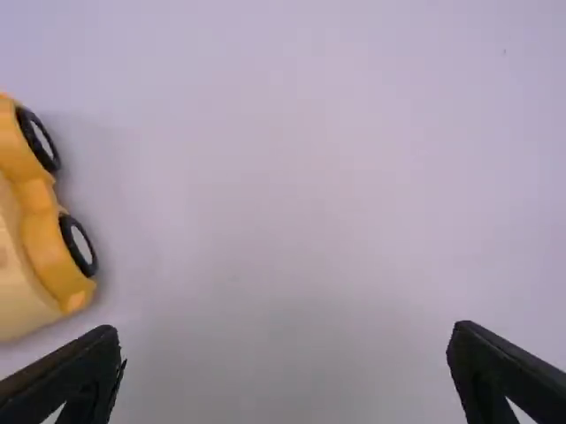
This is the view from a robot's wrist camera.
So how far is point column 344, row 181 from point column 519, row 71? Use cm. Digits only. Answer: 16.0
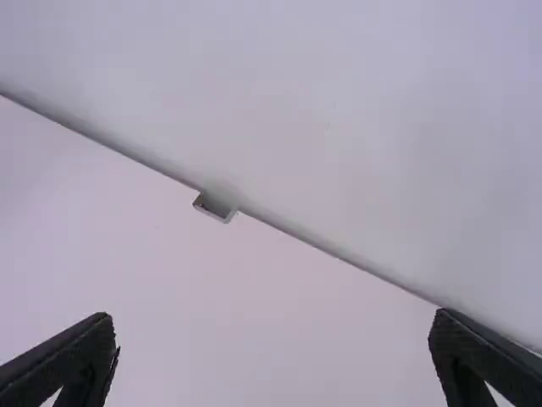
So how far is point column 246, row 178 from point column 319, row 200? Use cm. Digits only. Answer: 11.5
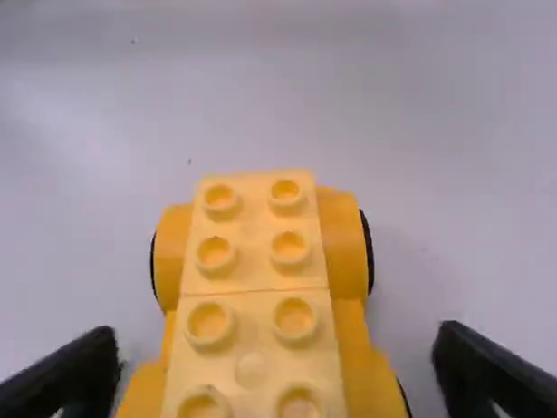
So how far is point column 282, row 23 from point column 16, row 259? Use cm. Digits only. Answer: 22.1
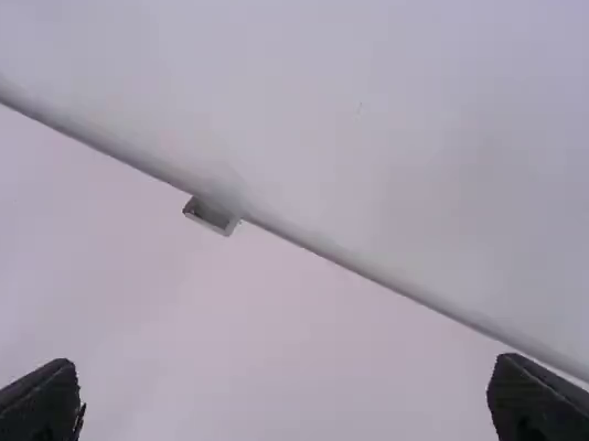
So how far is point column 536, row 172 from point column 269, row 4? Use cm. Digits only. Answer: 25.7
